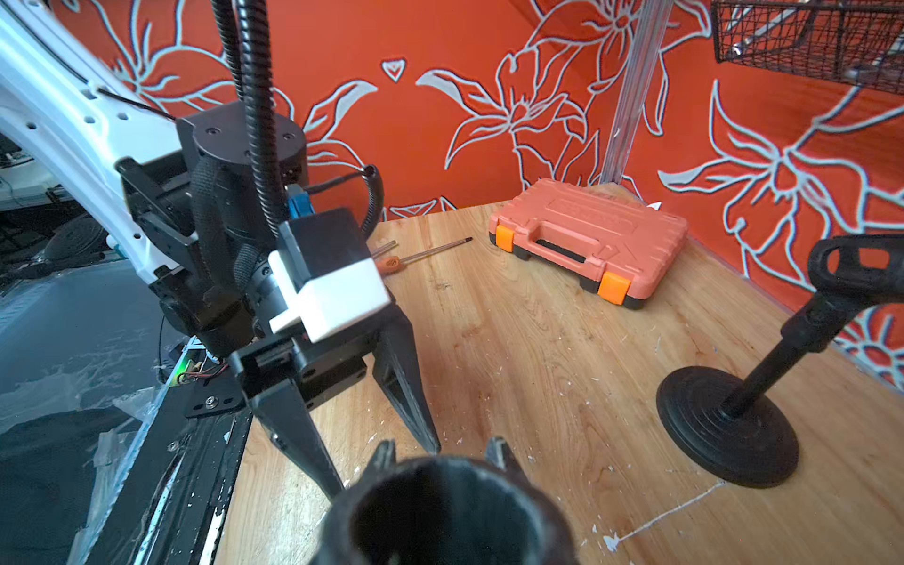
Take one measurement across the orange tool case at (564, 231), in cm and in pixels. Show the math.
Real span ~ 26.8 cm
Edge pixels: (500, 209), (668, 267)
Span in pixels = sqrt((668 - 500)**2 + (267 - 209)**2) = 178 px
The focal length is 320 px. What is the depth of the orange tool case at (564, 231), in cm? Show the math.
Depth = focal length * real span / span in pixels = 320 * 26.8 / 178 = 48.2 cm
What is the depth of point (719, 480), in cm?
29.6
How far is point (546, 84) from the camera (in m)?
0.635
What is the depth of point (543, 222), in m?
0.533
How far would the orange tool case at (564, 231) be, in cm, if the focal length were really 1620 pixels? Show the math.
Depth = focal length * real span / span in pixels = 1620 * 26.8 / 178 = 243.9 cm
